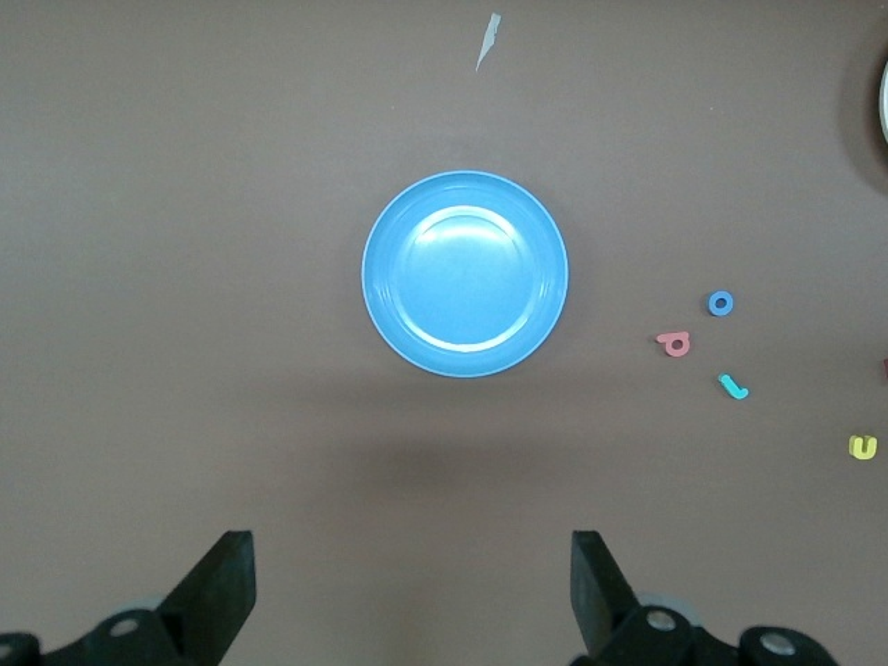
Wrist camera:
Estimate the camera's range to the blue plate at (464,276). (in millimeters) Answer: 534 millimeters
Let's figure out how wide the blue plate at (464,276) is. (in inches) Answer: 7.7 inches
